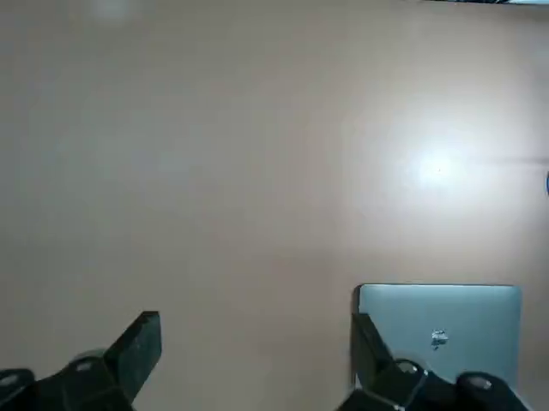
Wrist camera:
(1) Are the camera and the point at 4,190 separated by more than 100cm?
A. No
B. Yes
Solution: A
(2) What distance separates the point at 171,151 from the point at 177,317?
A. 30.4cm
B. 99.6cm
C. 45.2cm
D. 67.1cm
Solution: A
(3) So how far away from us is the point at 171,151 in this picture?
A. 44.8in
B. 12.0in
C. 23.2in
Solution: C
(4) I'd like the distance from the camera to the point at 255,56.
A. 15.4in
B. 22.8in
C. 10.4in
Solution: B
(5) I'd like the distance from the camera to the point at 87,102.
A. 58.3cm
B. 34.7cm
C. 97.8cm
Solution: A
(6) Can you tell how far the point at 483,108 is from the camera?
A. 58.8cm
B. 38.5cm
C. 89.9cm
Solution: A
